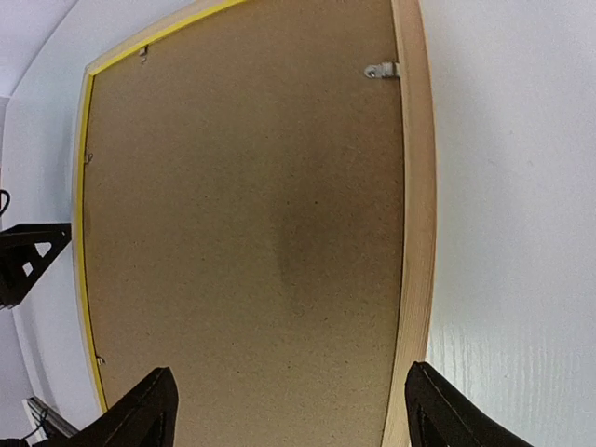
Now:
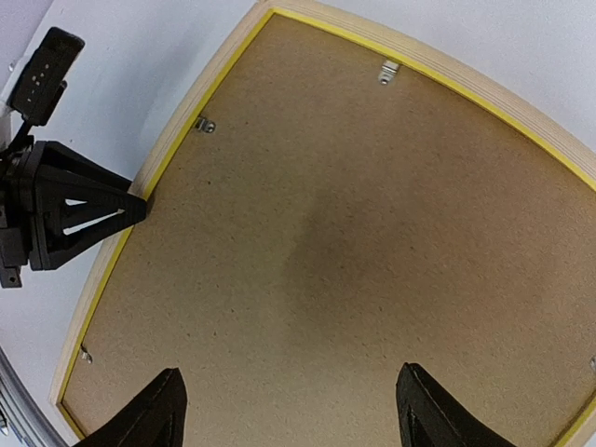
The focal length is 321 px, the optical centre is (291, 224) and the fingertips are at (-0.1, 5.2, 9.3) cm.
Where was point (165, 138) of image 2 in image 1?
[74, 179]
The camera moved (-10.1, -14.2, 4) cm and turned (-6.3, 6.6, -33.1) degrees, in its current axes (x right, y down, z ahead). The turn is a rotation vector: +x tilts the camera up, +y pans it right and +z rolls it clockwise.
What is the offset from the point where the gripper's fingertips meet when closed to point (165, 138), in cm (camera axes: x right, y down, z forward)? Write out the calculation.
In image 1: (74, 179)
Lens distortion: too large to triangulate
Estimated depth: about 21.5 cm
Right of the camera: about -9.2 cm
Down from the camera: about -6.2 cm
Offset = (right, down, depth) - fingertips = (-9.2, -6.2, 21.5) - (-0.1, 5.2, 9.3) = (-9.1, -11.4, 12.2) cm
Between the fingers? no
